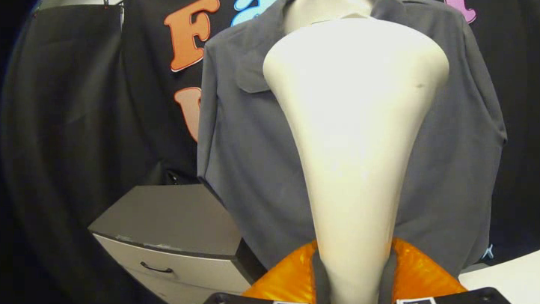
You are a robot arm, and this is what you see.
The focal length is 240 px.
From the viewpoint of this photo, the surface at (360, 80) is 9.0 cm away.
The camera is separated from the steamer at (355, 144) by 9.5 cm.
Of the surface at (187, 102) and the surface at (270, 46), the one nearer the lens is the surface at (270, 46).
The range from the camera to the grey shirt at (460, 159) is 26.7 cm.
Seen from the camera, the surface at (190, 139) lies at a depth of 121.2 cm.
